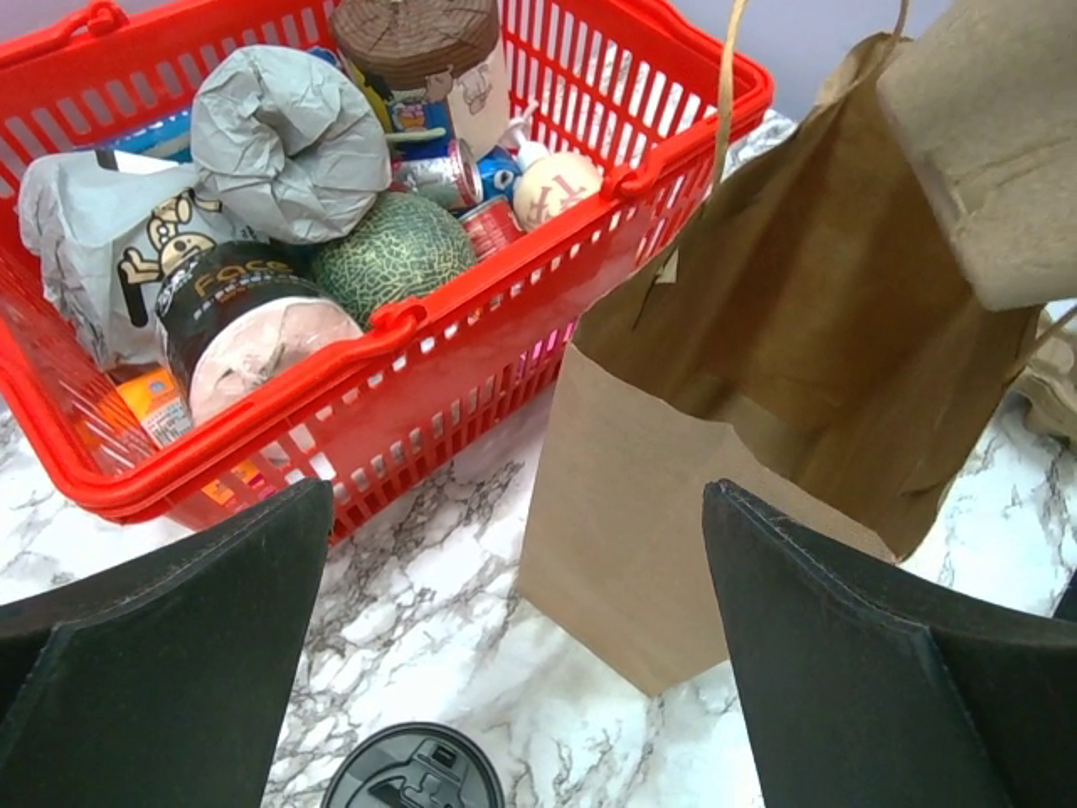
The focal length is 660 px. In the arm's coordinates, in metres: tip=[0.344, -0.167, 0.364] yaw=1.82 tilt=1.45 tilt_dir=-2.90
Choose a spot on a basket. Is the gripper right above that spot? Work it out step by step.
Basket: pixel (376, 411)
Going straight down, the gripper lands at: (508, 723)
Error right in the image ~ -0.077 m
Error up in the image ~ 0.133 m
Image right, in the arm's axes = (cos(yaw), sin(yaw)) = (cos(1.82), sin(1.82)) = (-0.247, 0.969)
Image up, in the arm's axes = (-sin(yaw), cos(yaw)) = (-0.969, -0.247)
Move = error right * image right + error up * image up = -0.077 * (-0.247, 0.969) + 0.133 * (-0.969, -0.247) = (-0.110, -0.107) m
New position = tip + move = (0.344, -0.167) + (-0.110, -0.107) = (0.234, -0.274) m
Length of the move = sqrt((-0.110)**2 + (-0.107)**2) = 0.153 m
Lined up (within 0.02 m)? 0.153 >= 0.02, so no
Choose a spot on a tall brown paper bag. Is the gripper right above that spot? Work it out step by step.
Tall brown paper bag: pixel (820, 362)
Going straight down, the gripper lands at: (508, 723)
Error right in the image ~ 0.211 m
Error up in the image ~ 0.214 m
Image right, in the arm's axes = (cos(yaw), sin(yaw)) = (cos(1.82), sin(1.82)) = (-0.247, 0.969)
Image up, in the arm's axes = (-sin(yaw), cos(yaw)) = (-0.969, -0.247)
Move = error right * image right + error up * image up = 0.211 * (-0.247, 0.969) + 0.214 * (-0.969, -0.247) = (-0.259, 0.152) m
New position = tip + move = (0.344, -0.167) + (-0.259, 0.152) = (0.085, -0.015) m
Length of the move = sqrt((-0.259)**2 + 0.152**2) = 0.300 m
Lined up (within 0.02 m)? 0.300 >= 0.02, so no
